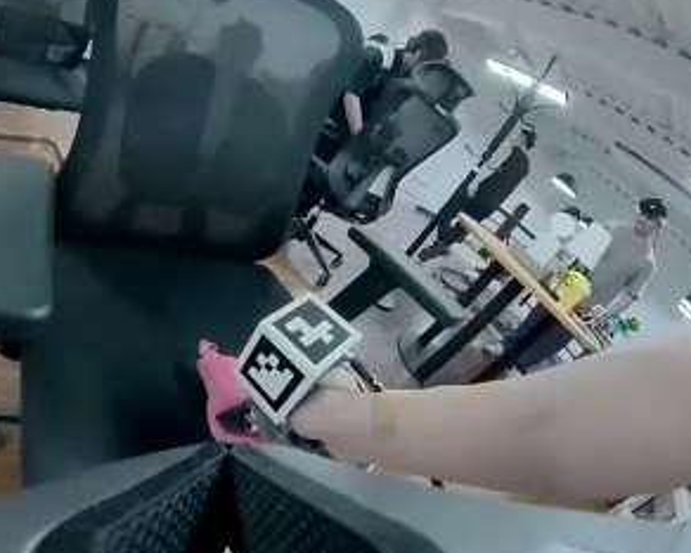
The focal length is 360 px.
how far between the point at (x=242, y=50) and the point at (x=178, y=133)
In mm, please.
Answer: roughly 169 millimetres
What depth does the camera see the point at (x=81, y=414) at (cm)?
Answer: roughly 27 centimetres
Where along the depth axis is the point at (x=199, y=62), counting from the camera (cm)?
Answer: roughly 45 centimetres
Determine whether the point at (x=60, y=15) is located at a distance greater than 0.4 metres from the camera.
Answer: yes
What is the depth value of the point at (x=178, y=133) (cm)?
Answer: roughly 47 centimetres
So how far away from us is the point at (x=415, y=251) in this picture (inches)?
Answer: roughly 83 inches
